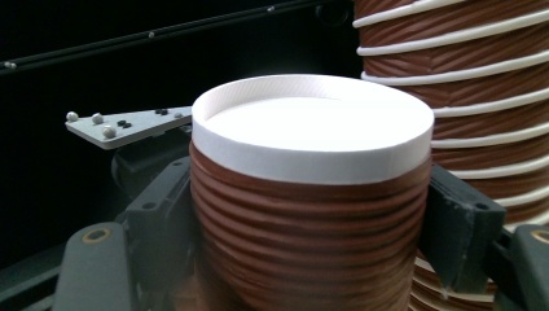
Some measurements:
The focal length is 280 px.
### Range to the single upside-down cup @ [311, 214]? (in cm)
5.9

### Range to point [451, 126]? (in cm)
11.8

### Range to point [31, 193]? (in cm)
100.5

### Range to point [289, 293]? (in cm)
6.6

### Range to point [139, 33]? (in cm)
105.9

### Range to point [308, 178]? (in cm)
5.8

